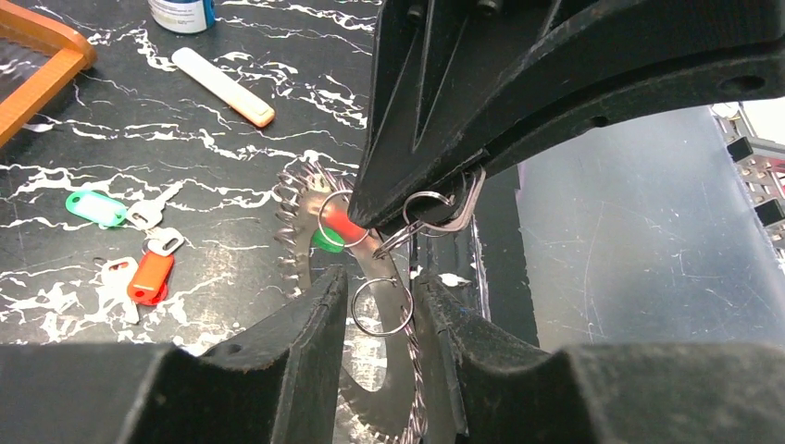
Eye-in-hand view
Operator: If the arm must grab whichever item is horizontally nearer the left edge of the image, which does it take, the green-headed key at (94, 205) or the orange cap at (226, 87)?
[A] the orange cap
[B] the green-headed key
Robot: B
Operator: Rotate the picture so its right edge becomes the top. Is the orange cap at (226, 87) now below or above the green-headed key at (94, 205)?
[A] above
[B] below
Robot: A
Operator: In a NumPy image array indexed as img[row, col] with row 0 at the top, is the row index of the orange cap at (226, 87) smaller than that of the green-headed key at (94, 205)?
[A] no
[B] yes
Robot: B
